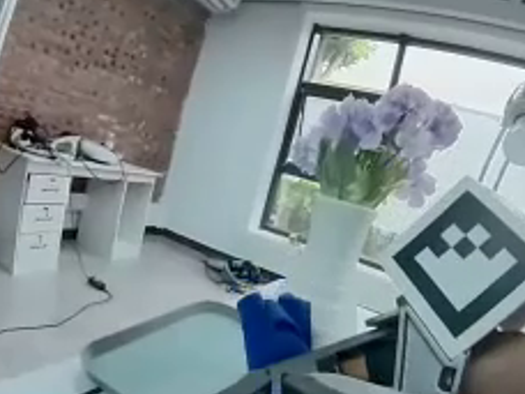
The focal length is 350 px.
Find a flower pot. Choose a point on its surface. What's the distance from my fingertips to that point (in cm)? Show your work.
Where the fingertips would meet: pixel (300, 363), depth ≈ 11.0 cm
Flower pot: pixel (337, 226), depth ≈ 28.5 cm
Ahead = object depth − fingertip depth = 28.5 − 11.0 = 17.5 cm
Right of the fingertips ≈ 4.3 cm
Down from the fingertips ≈ -3.4 cm
Straight-line distance = √(ahead² + right² + down²) = √(17.5² + 4.3² + (-3.4)²) = 18.3 cm
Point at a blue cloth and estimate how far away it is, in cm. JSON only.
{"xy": [277, 328], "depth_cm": 23.3}
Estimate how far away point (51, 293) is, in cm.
179.9
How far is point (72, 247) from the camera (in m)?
2.57
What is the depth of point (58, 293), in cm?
183.4
